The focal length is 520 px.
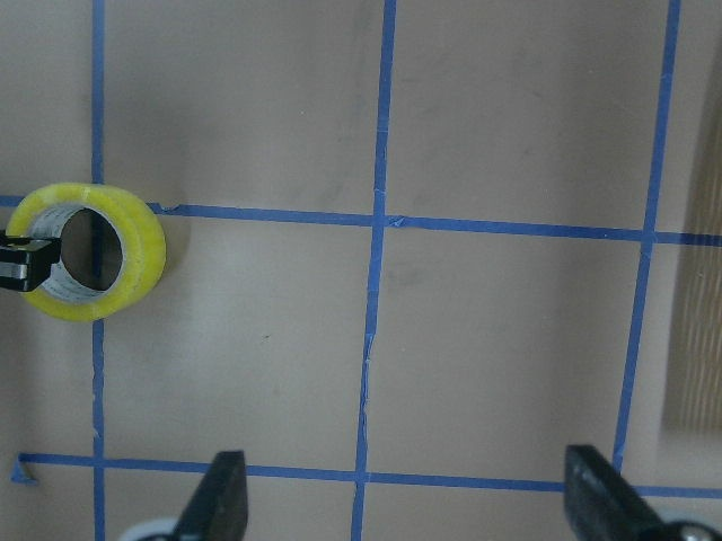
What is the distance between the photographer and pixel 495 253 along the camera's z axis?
0.459 meters

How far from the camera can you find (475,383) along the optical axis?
18.73 inches

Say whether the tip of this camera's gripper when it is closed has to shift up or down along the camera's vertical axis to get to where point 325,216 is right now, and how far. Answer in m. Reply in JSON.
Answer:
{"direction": "up", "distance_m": 0.106}

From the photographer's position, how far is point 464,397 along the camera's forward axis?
1.567 feet

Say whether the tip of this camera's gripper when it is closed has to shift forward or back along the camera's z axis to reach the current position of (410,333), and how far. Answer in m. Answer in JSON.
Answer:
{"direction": "forward", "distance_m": 0.309}

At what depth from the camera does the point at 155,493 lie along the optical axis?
488mm

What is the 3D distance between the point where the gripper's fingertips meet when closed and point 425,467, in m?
0.353

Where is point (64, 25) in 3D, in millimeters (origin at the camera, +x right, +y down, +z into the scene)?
(-248, -206, 434)

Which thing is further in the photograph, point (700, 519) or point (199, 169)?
point (700, 519)

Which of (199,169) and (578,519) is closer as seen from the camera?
(578,519)

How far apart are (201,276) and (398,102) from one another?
22.8cm

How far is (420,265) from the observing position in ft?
1.512

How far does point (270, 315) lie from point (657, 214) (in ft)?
1.149

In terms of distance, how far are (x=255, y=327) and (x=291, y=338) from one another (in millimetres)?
34

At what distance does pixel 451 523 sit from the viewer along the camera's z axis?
1.625 feet

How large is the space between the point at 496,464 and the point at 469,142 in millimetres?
295

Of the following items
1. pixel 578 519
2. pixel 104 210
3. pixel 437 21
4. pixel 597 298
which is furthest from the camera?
pixel 597 298

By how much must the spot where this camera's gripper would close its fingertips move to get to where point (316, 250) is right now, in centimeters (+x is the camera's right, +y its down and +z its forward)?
(-5.3, -7.7, 29.9)

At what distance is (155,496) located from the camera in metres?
0.489

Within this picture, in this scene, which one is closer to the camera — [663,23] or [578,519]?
[578,519]

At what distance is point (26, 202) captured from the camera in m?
0.406

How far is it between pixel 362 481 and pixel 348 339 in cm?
13.7

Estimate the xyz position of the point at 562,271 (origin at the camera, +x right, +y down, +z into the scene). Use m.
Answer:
(0.176, -0.001, 0.462)

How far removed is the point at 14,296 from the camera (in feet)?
1.528

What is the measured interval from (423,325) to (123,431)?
0.292 m

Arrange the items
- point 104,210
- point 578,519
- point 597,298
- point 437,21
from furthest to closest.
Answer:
1. point 597,298
2. point 437,21
3. point 104,210
4. point 578,519

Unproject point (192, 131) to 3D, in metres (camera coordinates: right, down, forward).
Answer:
(-0.145, -0.120, 0.446)
